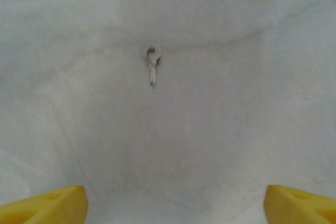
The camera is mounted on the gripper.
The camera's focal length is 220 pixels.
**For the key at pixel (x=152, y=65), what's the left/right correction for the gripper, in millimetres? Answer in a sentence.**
Taken left-right from the claw, the key at pixel (x=152, y=65) is located 18 mm left.

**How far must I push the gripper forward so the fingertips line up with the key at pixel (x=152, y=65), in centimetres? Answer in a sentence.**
Depth-wise, along the approach, the key at pixel (x=152, y=65) lies in front of the fingers by 11.3 cm.

